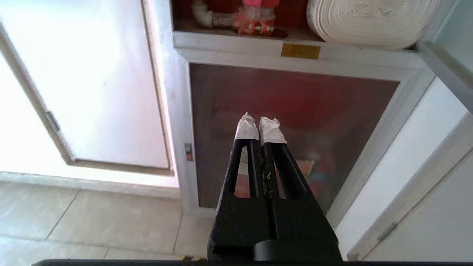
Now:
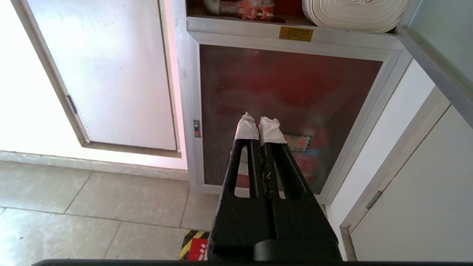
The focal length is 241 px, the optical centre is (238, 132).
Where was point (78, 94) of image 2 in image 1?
[59, 111]
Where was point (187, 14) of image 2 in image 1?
[174, 29]
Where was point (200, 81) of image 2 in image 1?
[190, 102]
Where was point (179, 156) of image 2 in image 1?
[172, 174]
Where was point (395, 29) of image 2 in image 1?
[416, 44]
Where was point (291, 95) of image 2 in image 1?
[294, 118]
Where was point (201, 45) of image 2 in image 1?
[191, 63]
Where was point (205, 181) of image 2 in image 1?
[200, 205]
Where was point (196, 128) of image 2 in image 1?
[187, 152]
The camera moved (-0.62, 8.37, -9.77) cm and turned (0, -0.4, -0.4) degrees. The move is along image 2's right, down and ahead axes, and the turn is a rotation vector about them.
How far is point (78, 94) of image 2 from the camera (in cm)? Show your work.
Match in image 1: (59, 111)
Lens distortion: small
Without the rotation = (59, 111) rotated by (0, 0.4, 0.4) degrees = (62, 110)
Disparity in x = 62 - 78 = -16 px
Pixels from centre = 62 - 238 = -176 px
Depth = (focal length * move right - pixels from centre * move ahead) / disparity = (241 * (-0.62) - (-176) * (-9.77)) / (-16) = (-149.42 - 1719.52) / (-16) = -1868.94 / (-16) = 116.8 cm
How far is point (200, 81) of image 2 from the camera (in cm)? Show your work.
Match in image 1: (190, 102)
Lens distortion: small
Without the rotation = (190, 102) rotated by (0, 0.4, 0.4) degrees = (192, 102)
Disparity in y = 102 - 81 = 21 px
Pixels from centre = 102 - 132 = -30 px
Depth = (focal length * move down - pixels from centre * move ahead) / disparity = (241 * 8.37 - (-30) * (-9.77)) / 21 = (2017.17 - 293.1) / 21 = 1724.07 / 21 = 82.1 cm
